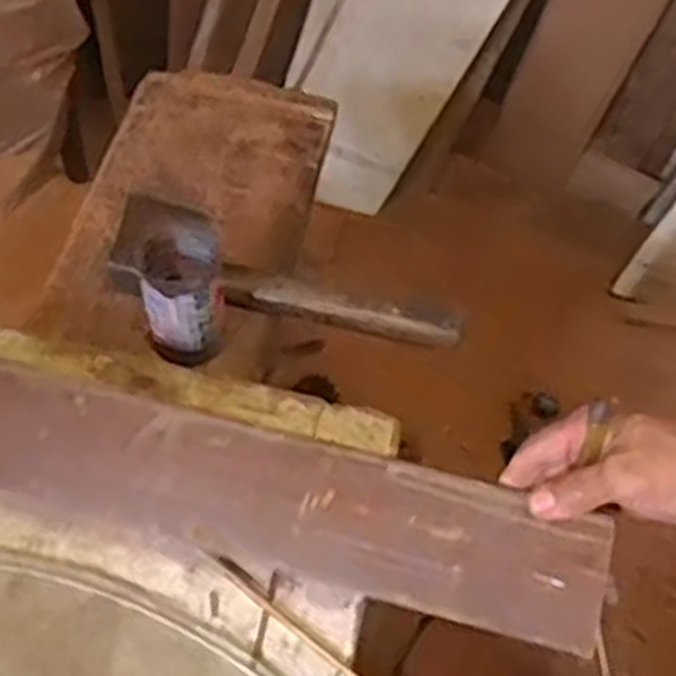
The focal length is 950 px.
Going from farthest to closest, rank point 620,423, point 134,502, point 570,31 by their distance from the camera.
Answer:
point 570,31 → point 134,502 → point 620,423

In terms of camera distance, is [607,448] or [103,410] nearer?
[607,448]

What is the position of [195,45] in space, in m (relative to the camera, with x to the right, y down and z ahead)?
(-0.223, -0.459, 1.458)

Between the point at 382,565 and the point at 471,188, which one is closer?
the point at 382,565

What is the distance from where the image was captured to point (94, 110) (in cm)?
154.7

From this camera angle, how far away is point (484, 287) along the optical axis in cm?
180.3

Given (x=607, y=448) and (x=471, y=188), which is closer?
(x=607, y=448)

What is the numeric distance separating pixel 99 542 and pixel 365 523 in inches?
7.84

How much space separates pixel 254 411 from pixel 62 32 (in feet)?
2.542

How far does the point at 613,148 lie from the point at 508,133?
0.236m

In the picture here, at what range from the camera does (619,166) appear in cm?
188.9

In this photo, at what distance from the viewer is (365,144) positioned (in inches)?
66.23

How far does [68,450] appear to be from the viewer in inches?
25.21

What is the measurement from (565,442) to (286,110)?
0.487 metres

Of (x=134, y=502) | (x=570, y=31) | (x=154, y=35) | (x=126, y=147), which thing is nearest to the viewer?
(x=134, y=502)

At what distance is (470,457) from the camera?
5.330 feet

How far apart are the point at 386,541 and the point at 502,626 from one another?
0.087m

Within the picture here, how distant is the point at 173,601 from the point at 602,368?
1.287 metres

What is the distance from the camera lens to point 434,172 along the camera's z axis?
177.4cm

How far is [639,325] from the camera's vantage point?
1.805 m

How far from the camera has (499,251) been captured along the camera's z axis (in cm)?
178.2

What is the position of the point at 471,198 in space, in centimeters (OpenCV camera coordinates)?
(26.1, -27.2, 183.1)

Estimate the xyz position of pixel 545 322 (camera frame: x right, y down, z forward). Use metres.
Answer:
(0.391, -0.030, 1.787)
